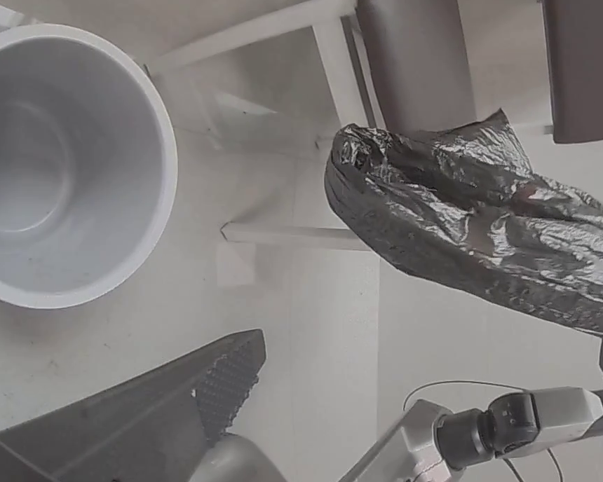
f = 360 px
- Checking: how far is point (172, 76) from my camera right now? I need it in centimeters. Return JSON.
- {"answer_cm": 61.7}
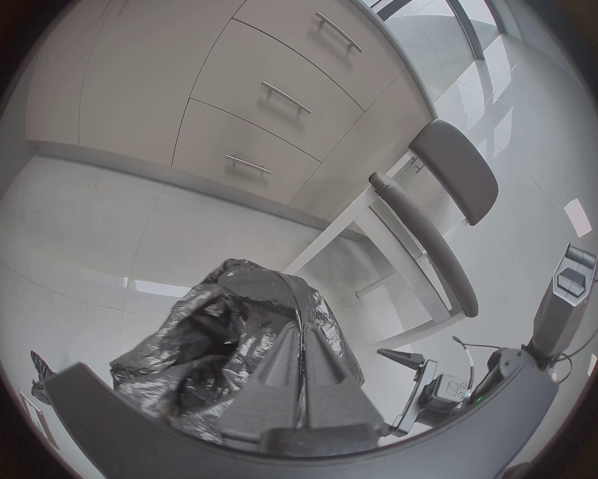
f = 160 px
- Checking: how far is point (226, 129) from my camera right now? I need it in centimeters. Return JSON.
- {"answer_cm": 37.0}
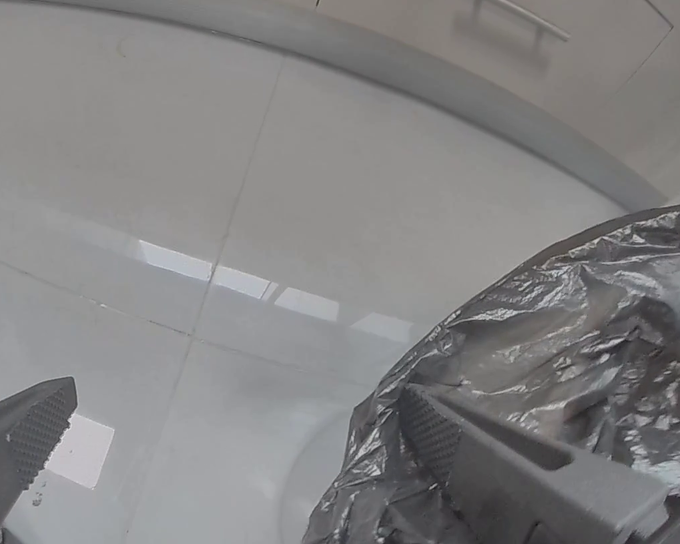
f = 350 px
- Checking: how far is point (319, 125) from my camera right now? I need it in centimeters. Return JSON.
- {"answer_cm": 44.7}
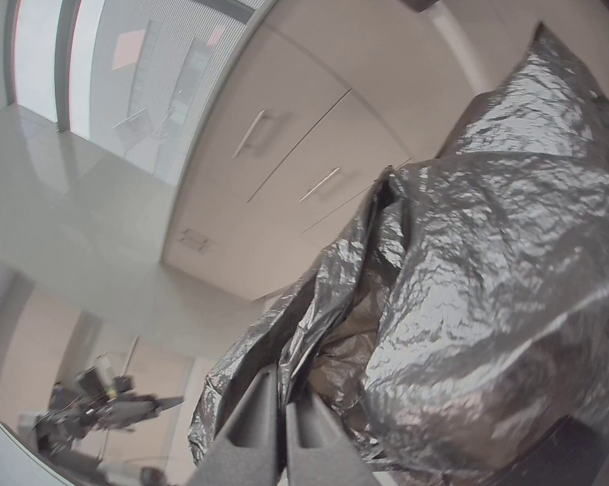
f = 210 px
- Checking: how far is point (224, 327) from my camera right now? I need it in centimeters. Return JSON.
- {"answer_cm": 116.4}
